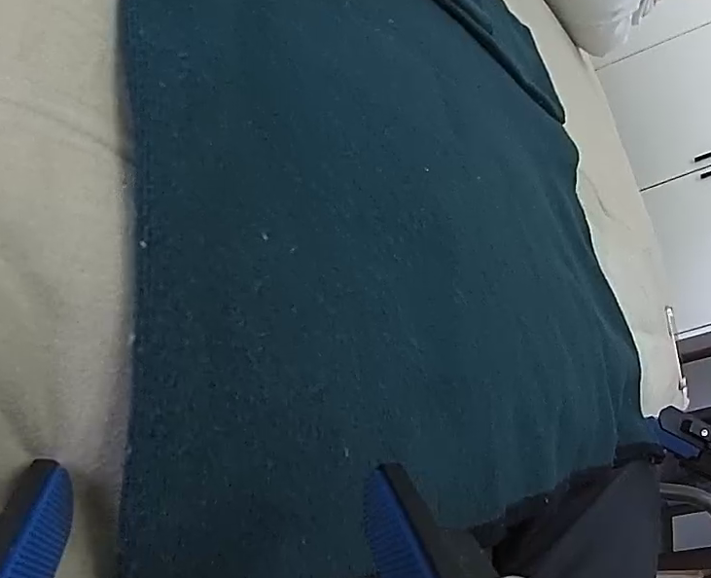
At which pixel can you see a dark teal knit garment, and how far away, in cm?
[334, 189], 17.8 cm

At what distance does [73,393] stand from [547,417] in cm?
22.9

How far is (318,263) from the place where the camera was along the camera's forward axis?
0.532ft

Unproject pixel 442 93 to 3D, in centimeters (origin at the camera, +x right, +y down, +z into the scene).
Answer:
(4.6, -9.5, 28.3)

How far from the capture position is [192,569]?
10.9 centimetres

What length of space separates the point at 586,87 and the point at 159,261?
0.951 m

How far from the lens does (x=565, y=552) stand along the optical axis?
31.2cm

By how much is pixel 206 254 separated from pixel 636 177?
76.42 inches

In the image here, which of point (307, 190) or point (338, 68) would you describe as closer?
point (307, 190)

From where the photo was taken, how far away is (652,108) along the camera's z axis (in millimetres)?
1747

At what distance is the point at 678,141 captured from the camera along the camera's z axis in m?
1.687

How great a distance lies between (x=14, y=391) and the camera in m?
0.082

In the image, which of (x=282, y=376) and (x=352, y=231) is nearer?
(x=282, y=376)

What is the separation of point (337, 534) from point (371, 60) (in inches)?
6.89

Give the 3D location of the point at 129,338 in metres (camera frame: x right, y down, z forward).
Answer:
(-0.042, 0.009, 0.107)

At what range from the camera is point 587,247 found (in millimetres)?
431

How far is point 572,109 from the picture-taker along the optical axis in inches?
26.81

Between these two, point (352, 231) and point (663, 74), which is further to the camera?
point (663, 74)
